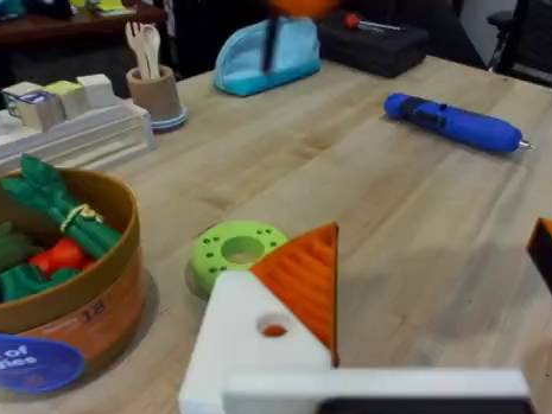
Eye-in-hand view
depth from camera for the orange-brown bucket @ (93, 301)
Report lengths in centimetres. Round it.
26 cm

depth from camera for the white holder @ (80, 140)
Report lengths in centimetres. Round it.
48 cm

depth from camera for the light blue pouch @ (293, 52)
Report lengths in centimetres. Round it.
75 cm

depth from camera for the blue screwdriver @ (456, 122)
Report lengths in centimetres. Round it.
61 cm

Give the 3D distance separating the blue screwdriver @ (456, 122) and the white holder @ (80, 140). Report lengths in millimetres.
478 mm

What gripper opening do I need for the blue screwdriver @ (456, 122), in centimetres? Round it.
5 cm

